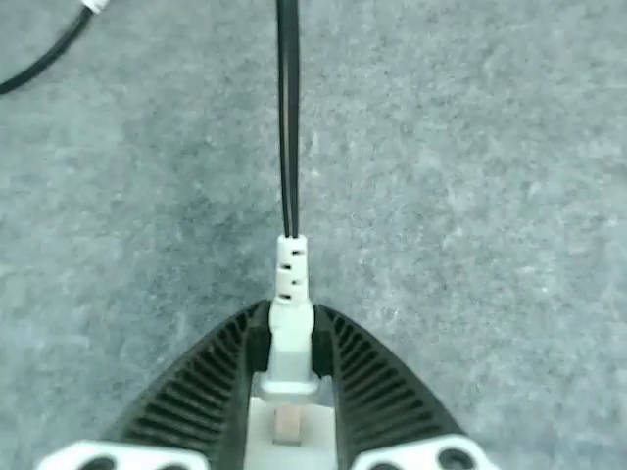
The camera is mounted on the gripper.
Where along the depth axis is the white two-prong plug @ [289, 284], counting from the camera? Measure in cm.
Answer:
~11.6 cm
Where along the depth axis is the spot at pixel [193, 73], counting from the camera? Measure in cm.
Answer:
~20.0 cm
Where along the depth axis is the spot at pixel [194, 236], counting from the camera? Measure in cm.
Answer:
~17.9 cm
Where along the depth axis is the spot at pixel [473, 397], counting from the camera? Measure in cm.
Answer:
~14.9 cm
